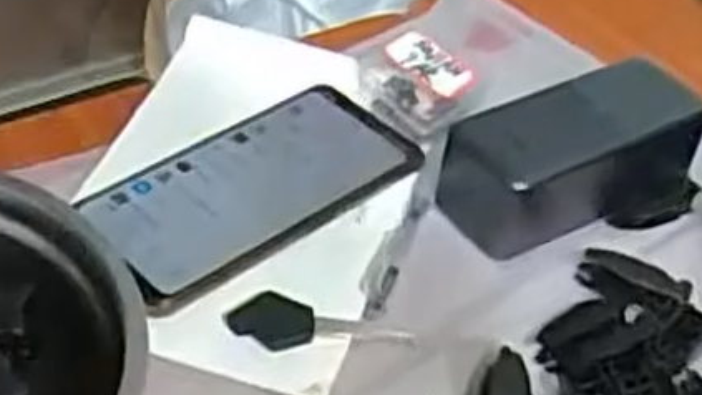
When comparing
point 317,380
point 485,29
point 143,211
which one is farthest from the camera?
point 485,29

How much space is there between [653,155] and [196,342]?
23.9cm

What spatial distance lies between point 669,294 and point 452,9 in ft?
0.78

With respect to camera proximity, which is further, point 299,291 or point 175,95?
point 175,95

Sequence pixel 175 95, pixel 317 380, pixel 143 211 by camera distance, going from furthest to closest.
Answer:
pixel 175 95 → pixel 143 211 → pixel 317 380

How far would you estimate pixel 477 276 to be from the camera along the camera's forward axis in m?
0.52

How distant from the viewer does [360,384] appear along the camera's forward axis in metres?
0.47

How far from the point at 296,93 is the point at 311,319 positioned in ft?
0.48

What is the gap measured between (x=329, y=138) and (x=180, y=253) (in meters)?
0.11

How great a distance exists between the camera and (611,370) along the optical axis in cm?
47.8

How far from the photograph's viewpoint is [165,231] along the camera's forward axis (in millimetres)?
508

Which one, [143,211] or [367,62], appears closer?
[143,211]

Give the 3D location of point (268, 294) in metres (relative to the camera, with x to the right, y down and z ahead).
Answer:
(-0.036, 0.042, 0.495)

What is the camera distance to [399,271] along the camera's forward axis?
51.5 cm

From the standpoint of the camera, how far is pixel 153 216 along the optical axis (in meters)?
0.51

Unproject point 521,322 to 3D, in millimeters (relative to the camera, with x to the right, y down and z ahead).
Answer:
(74, 54, 505)

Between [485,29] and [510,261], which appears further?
[485,29]

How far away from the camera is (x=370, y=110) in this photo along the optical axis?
23.47 inches

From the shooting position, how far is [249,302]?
0.49m

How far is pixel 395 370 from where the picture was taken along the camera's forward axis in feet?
1.56

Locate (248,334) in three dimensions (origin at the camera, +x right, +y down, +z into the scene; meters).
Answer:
(-0.043, 0.058, 0.482)

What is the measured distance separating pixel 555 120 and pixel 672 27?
6.72 inches
